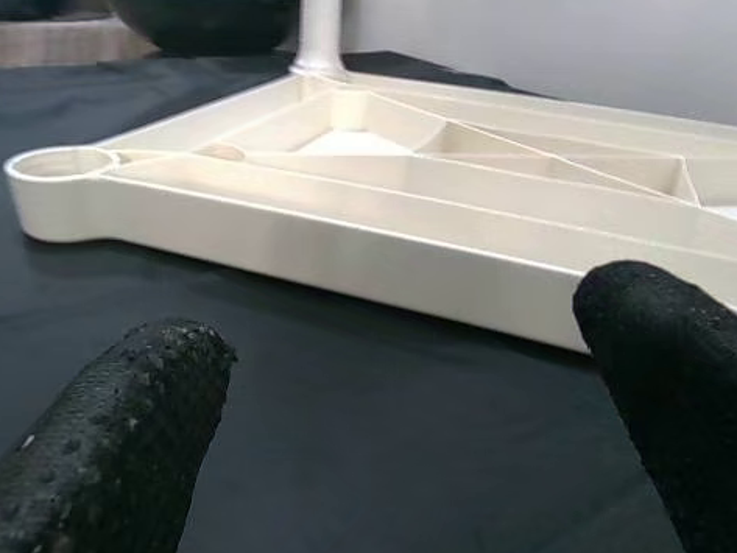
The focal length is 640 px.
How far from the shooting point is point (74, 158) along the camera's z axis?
30.2cm

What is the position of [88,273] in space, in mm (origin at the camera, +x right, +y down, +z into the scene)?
(-119, -1, 268)

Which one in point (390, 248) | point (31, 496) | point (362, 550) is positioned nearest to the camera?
point (31, 496)

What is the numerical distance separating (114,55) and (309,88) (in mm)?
606

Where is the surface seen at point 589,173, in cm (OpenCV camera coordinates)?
(10.8, -5.0, 30.6)

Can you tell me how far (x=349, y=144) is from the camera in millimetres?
468

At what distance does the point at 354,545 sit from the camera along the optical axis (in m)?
0.164

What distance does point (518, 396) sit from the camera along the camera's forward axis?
0.714 ft

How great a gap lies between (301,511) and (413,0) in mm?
805

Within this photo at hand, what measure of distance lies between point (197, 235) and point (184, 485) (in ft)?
0.650

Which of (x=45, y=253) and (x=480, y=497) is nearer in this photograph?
(x=480, y=497)

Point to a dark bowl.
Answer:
(198, 7)

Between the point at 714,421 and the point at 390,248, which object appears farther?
the point at 390,248

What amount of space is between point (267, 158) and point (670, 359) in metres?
0.247

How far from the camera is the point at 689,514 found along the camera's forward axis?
7.5 centimetres

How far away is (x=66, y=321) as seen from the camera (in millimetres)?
236

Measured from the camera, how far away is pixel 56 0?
0.946 metres

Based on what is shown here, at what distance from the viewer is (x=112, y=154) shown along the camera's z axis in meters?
0.305
